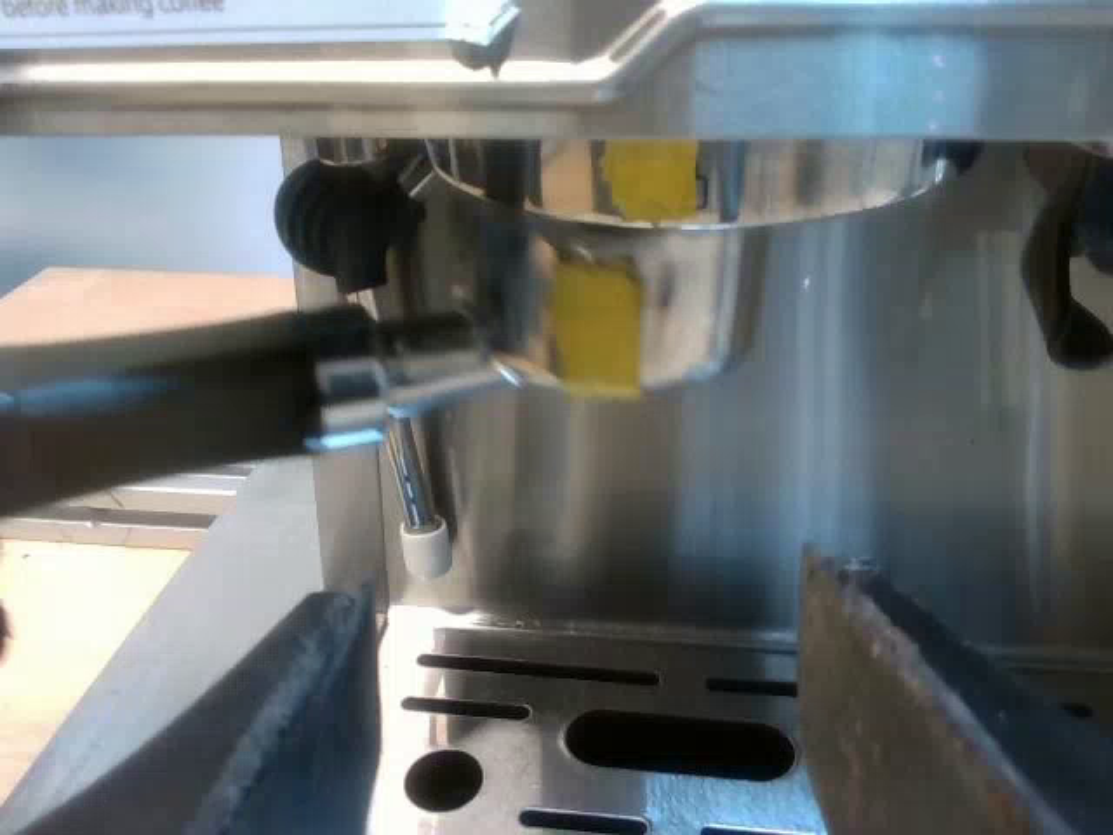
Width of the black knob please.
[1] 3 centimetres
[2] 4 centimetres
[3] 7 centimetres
[1] 3 centimetres
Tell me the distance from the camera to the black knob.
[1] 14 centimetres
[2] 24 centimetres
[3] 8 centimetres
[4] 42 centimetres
[2] 24 centimetres
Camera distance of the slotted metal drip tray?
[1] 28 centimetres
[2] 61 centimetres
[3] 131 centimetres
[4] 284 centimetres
[1] 28 centimetres
